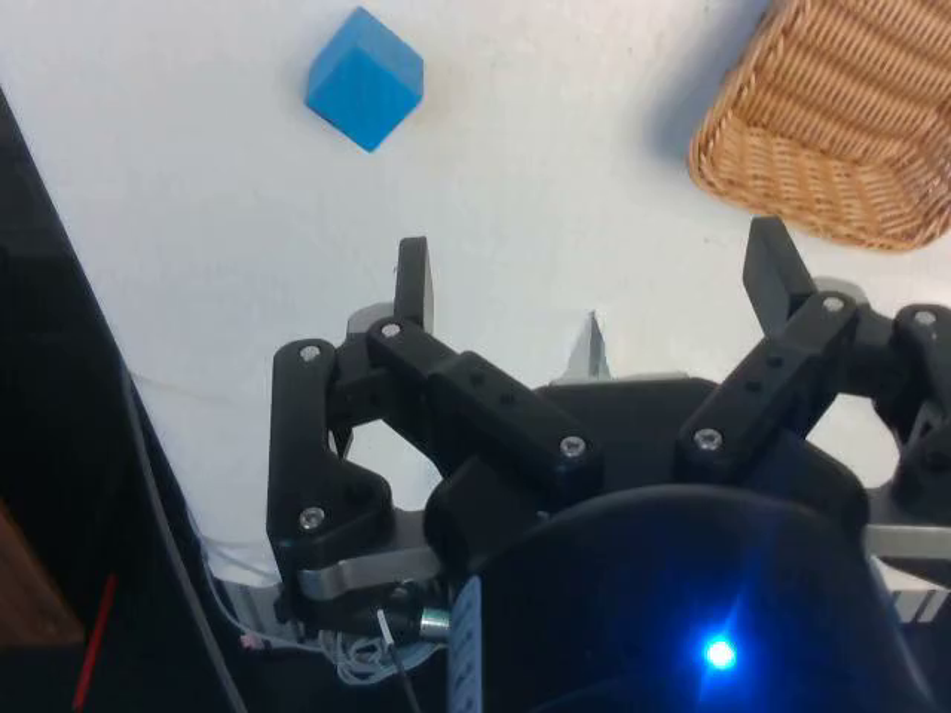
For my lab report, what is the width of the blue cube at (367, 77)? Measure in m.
0.066 m
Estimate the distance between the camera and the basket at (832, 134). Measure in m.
0.580 m
